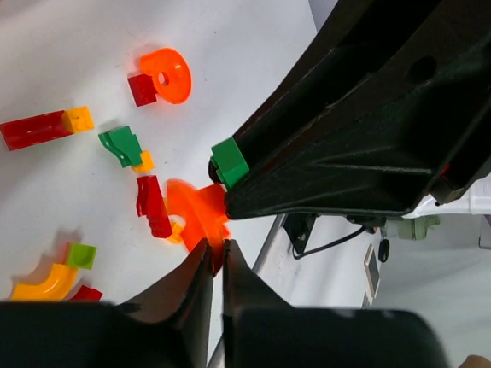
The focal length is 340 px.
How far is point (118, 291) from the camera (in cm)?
27.2
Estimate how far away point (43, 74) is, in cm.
22.1
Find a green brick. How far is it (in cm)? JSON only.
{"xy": [81, 255], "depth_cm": 22.5}
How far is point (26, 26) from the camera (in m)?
0.212
